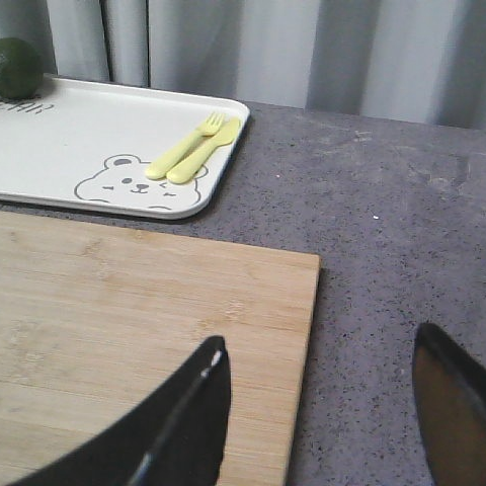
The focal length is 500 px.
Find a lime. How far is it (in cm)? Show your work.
Pixel: (18, 61)
Edges: (19, 38), (19, 98)
Span in pixels = 98 - 38 = 60 px
Actual span ≈ 7.0 cm
Distance from the camera = focal length · actual span / span in pixels = 500 · 7.0 / 60 = 58.3 cm
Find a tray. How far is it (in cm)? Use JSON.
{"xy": [77, 146], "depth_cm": 53.1}
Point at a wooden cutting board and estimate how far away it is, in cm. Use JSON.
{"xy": [103, 308], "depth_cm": 33.5}
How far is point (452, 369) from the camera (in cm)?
9.1
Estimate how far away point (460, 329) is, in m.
0.372
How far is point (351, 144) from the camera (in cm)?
61.2
